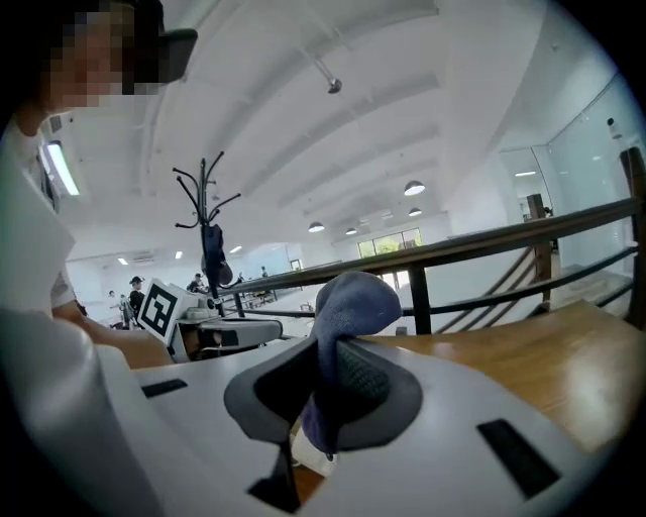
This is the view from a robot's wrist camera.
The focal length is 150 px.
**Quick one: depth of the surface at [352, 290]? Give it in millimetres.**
115 millimetres

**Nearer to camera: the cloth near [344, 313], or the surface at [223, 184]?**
The cloth near [344, 313]

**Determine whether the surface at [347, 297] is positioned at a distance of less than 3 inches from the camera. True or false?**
False

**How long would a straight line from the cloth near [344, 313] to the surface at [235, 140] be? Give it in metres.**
4.198 metres

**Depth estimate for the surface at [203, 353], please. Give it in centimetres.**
14.8 centimetres

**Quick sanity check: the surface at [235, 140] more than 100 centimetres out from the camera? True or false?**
True

